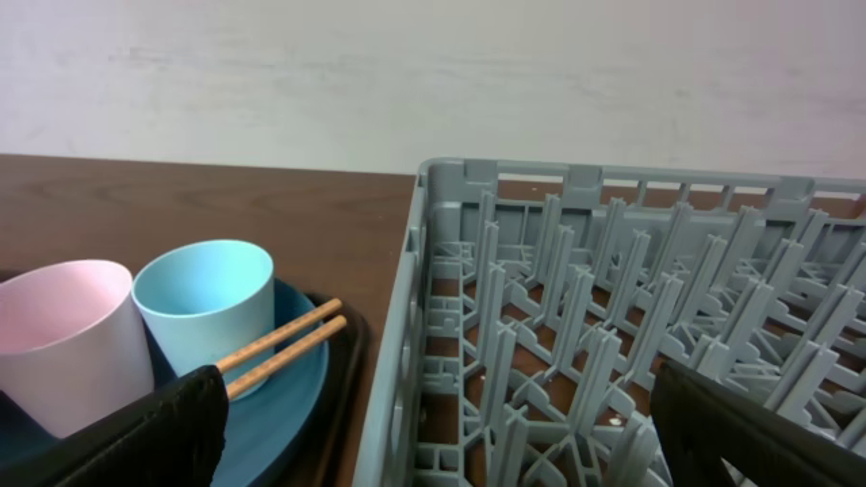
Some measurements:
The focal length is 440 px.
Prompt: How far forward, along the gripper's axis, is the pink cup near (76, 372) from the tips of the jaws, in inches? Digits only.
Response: 3.8

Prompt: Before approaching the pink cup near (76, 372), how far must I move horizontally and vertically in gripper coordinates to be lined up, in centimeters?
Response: left by 17.7 and down by 7.8

